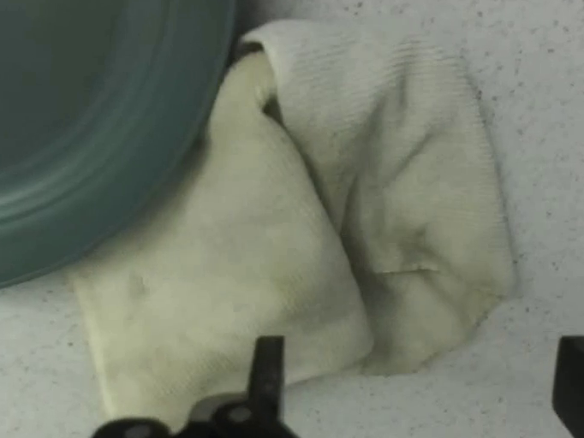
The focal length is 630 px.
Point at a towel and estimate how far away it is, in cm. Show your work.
Location: (320, 239)
Endpoints: (86, 258), (493, 160)
Size in pixels = sqrt((493 - 86)^2 + (258 - 160)^2) = 419 px
Physical size: about 16.4 cm
Depth = focal length * physical size / size in pixels = 630 * 16.4 / 419 = 24.7 cm
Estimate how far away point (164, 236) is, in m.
0.241
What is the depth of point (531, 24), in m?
0.228
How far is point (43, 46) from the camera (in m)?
0.222
